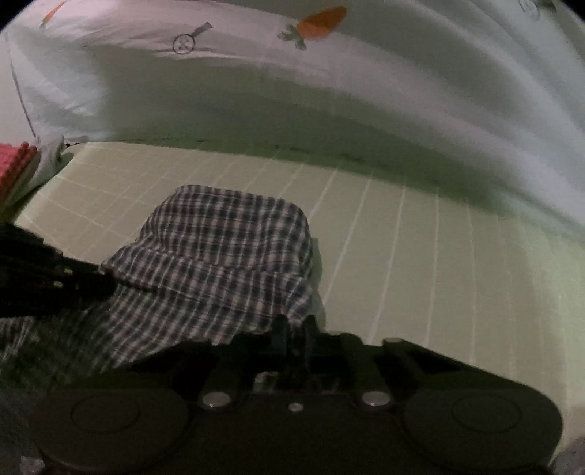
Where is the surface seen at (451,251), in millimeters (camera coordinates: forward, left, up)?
(210, -140, 0)

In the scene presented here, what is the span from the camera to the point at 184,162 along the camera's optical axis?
0.301 meters

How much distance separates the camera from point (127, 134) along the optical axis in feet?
1.178

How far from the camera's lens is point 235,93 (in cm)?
26.8

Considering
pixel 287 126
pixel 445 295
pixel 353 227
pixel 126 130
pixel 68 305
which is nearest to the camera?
pixel 68 305

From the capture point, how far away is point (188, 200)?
0.207m

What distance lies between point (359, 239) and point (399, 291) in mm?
56

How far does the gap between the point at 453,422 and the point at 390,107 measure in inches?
10.60

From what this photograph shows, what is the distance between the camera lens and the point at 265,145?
12.40 inches

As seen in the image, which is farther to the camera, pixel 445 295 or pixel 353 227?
pixel 353 227

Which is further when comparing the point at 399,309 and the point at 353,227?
the point at 353,227

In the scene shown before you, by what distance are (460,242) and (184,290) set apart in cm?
23.2

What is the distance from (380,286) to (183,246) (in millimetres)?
150

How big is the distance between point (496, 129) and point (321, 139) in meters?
0.198

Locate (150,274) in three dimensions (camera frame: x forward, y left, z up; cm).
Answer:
(17.6, 10.2, -1.6)

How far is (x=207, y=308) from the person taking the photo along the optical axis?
6.53 inches

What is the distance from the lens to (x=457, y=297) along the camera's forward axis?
18.0 cm

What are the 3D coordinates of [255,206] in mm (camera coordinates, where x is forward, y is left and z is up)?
(208, 29, 35)

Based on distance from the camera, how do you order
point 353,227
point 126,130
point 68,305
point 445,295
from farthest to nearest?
1. point 126,130
2. point 353,227
3. point 445,295
4. point 68,305

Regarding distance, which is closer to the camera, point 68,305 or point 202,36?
point 68,305

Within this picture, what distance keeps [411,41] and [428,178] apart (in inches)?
5.98

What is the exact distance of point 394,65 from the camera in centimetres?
20.2

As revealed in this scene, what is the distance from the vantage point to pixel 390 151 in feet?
0.869
